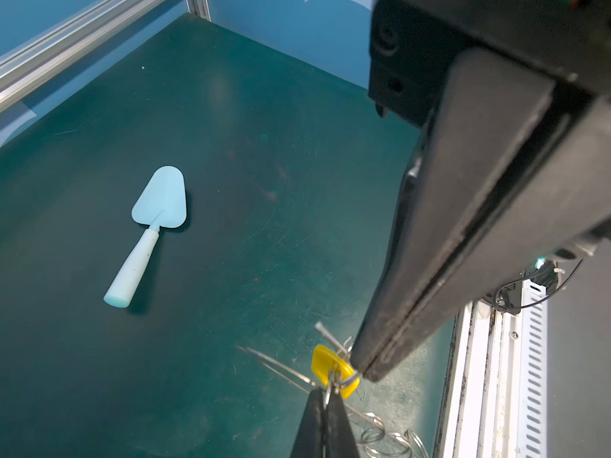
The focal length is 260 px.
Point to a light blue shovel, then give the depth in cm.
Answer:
(151,234), 36.6 cm

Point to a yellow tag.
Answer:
(330,365)

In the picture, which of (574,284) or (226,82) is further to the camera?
(226,82)

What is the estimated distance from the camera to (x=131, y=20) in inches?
19.95

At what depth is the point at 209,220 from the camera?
0.40m

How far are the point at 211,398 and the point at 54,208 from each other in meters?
0.33

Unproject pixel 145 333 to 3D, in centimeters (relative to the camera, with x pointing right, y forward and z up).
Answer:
(-19.5, 31.6, -12.0)

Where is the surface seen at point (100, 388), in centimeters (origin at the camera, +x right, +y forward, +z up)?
(-23.0, 28.5, -16.7)

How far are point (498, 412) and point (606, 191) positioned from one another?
394 mm

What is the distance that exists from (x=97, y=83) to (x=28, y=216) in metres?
0.26

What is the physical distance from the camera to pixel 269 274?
0.36 metres

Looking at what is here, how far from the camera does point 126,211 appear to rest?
392mm

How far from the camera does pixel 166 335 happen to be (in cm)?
31.7

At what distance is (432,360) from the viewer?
0.33 metres

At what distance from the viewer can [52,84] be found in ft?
1.50

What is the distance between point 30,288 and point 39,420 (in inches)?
5.77

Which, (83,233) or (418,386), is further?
(83,233)

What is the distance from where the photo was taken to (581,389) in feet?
1.05

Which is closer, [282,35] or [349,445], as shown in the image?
[349,445]
